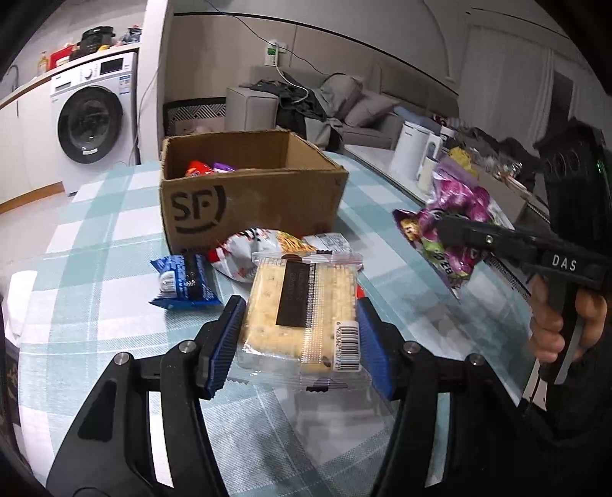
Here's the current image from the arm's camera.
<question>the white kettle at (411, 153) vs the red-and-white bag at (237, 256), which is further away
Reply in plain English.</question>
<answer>The white kettle is the farther one.</answer>
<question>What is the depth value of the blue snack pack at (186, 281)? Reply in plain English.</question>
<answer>Roughly 7.5 inches from the viewpoint.</answer>
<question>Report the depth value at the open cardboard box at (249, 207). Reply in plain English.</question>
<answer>9.1 inches, roughly.</answer>
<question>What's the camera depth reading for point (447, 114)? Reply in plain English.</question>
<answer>About 103.1 inches from the camera.</answer>
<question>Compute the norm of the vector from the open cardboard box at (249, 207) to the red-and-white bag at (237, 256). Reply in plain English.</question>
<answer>2.7 inches</answer>
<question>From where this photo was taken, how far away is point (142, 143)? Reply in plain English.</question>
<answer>44.7 inches, roughly.</answer>
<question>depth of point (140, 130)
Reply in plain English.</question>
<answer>I'd say 42.4 inches.</answer>
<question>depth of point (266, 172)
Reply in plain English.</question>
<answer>Depth: 8.5 inches.</answer>
